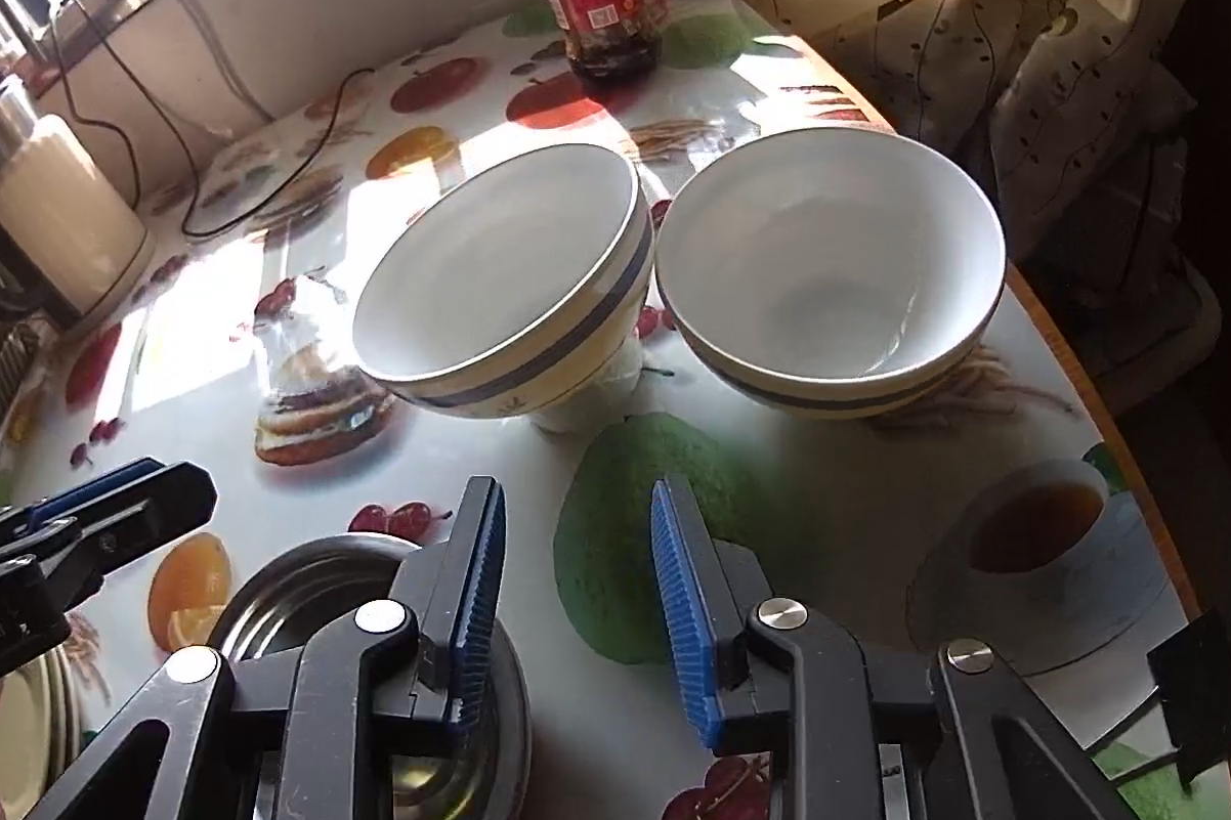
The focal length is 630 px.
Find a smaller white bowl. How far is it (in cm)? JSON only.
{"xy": [512, 289], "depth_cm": 23.7}
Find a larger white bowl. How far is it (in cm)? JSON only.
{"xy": [831, 270], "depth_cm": 21.7}
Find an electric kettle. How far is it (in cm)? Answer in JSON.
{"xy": [51, 220], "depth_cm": 40.5}
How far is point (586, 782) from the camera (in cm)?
15.3
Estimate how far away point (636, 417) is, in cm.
23.2
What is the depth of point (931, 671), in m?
0.061
